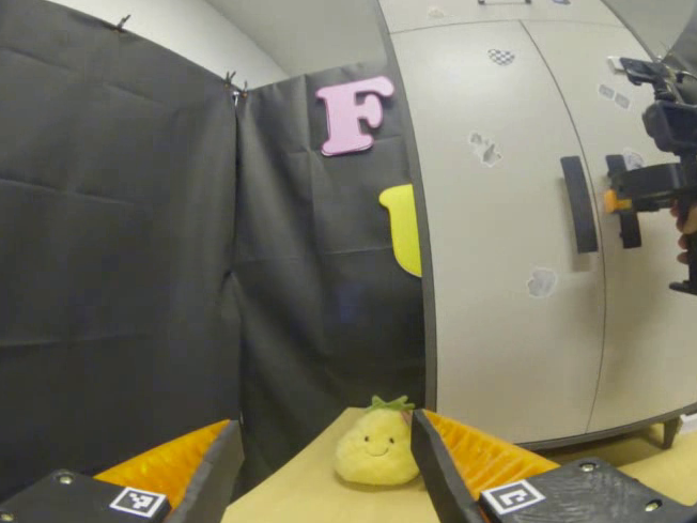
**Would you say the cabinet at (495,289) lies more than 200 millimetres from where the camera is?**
Yep

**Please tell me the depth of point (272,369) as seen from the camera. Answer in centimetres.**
110.1 centimetres

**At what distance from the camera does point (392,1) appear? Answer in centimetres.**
49.2 centimetres

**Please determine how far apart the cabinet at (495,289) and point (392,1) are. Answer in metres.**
0.640 metres

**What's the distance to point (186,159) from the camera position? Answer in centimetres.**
92.0 centimetres

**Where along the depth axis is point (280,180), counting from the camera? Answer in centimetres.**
108.1 centimetres

